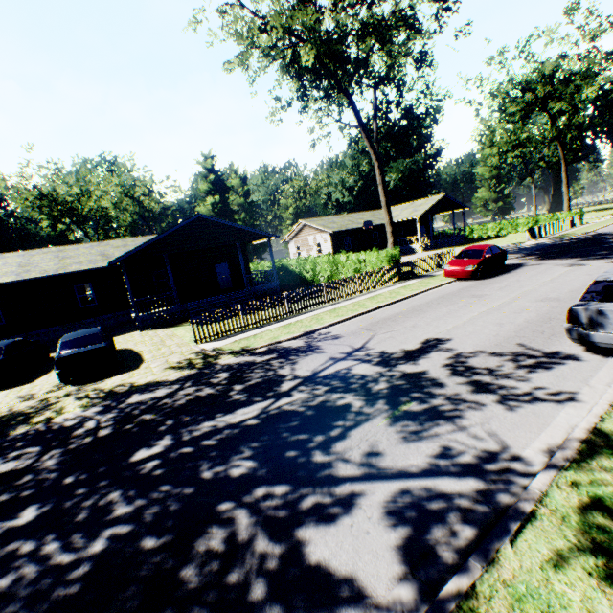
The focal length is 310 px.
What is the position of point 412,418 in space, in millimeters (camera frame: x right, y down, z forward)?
(2021, 2130, 5852)

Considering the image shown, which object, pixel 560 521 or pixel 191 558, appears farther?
pixel 191 558

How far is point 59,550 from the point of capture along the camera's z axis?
14.1 feet

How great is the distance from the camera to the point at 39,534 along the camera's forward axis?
15.2 feet

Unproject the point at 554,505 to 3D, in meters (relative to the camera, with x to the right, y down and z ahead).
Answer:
(2.90, 2.32, 3.58)

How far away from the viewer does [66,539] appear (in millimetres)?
4449

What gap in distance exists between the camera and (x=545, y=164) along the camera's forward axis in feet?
192

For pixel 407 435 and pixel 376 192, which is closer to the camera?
pixel 407 435

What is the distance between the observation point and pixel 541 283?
45.2 feet

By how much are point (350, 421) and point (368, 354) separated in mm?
3427

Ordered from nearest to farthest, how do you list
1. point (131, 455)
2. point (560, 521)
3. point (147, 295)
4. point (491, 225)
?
1. point (560, 521)
2. point (131, 455)
3. point (147, 295)
4. point (491, 225)

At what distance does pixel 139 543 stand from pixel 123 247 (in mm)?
25421

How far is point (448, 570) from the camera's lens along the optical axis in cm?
322

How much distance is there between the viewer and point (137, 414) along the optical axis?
7988 mm

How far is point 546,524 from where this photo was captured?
339cm

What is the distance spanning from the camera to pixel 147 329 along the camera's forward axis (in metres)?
19.5

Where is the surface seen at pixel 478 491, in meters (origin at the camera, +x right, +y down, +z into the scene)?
(2.28, 2.46, 4.07)

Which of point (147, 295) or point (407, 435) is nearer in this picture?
point (407, 435)

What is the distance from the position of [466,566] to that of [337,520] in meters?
1.52

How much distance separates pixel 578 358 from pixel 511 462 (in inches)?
164

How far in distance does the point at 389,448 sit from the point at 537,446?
2.19m

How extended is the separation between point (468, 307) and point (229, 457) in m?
10.6

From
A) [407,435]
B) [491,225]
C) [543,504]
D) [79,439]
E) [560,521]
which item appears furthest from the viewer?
[491,225]
